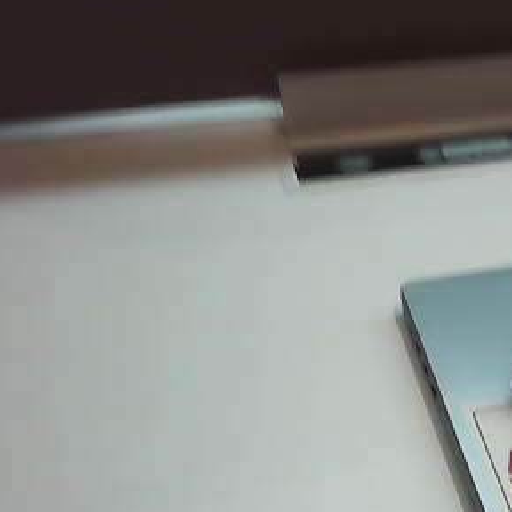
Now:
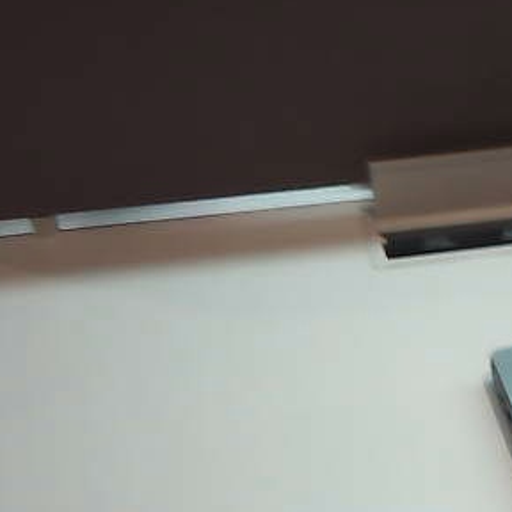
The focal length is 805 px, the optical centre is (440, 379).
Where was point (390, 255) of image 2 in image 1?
[302, 176]
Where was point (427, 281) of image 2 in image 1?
[340, 206]
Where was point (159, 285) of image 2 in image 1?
[63, 207]
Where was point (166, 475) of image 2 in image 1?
[82, 408]
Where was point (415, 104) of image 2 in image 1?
[325, 17]
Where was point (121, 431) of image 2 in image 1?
[34, 363]
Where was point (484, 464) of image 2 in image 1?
[394, 393]
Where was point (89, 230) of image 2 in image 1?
out of view
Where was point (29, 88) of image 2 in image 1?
out of view
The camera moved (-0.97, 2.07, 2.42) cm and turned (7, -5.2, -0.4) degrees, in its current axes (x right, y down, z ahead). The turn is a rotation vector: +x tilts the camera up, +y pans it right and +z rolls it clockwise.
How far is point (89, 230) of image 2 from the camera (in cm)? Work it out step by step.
Same point in image 1: out of view, so can't triangulate
Depth by eye: about 78.6 cm
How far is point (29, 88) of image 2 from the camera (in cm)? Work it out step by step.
Same point in image 1: out of view, so can't triangulate
Depth by eye: about 69.1 cm
